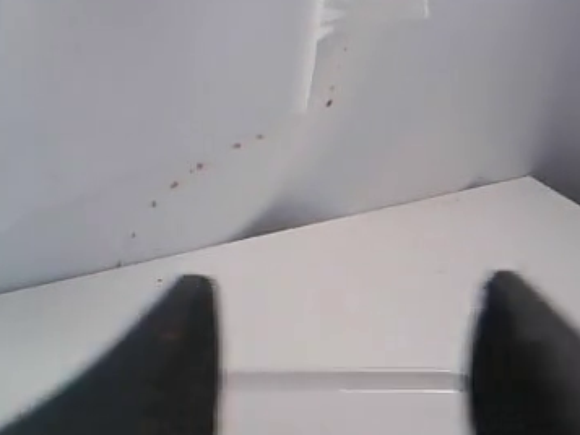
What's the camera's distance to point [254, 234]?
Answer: Measured from the camera, point [254, 234] is 84.0 cm away.
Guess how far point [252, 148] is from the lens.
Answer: From the lens, point [252, 148] is about 77.2 cm away.
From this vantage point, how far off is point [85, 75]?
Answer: The camera is separated from point [85, 75] by 63.5 cm.
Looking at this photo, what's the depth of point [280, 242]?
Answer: Point [280, 242] has a depth from the camera of 83.2 cm.
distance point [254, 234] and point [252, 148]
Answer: Point [254, 234] and point [252, 148] are 10.8 cm apart.
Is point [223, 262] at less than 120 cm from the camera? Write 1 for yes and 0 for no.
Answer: 1
